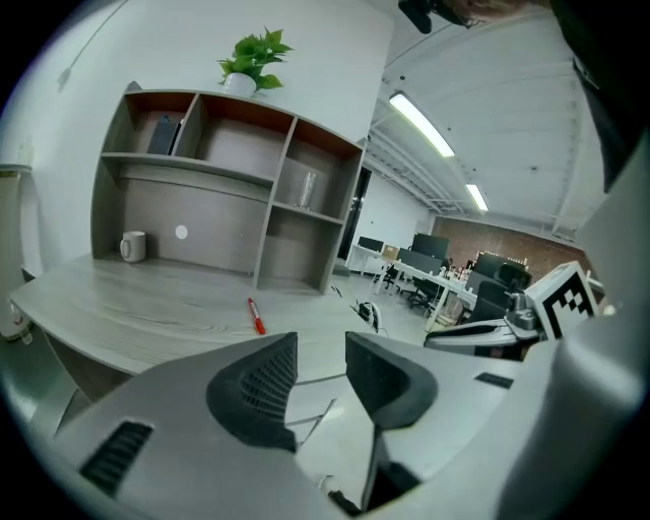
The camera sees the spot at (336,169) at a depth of 0.576 m.
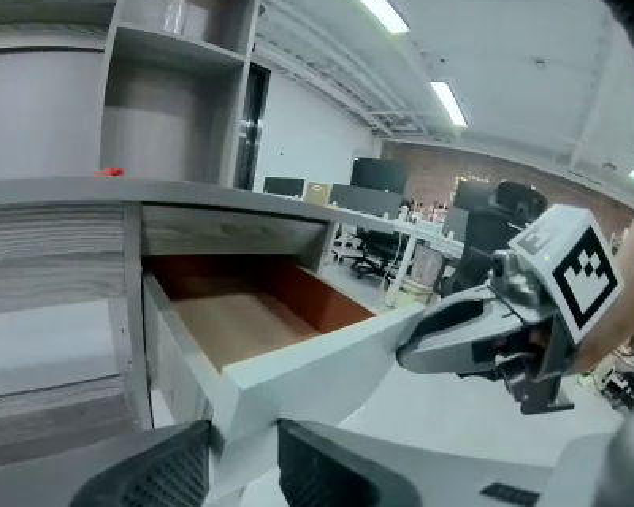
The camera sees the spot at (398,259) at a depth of 2.925 m.
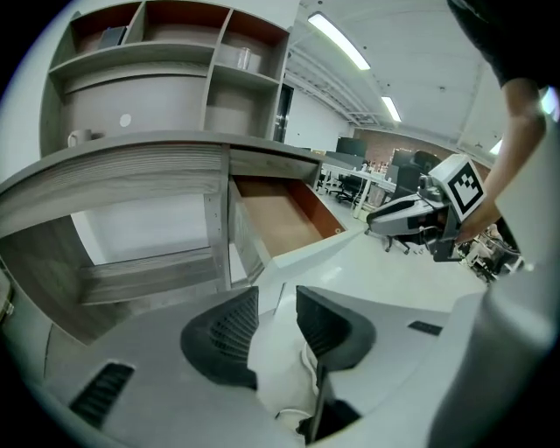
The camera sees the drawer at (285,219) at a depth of 0.278 m.
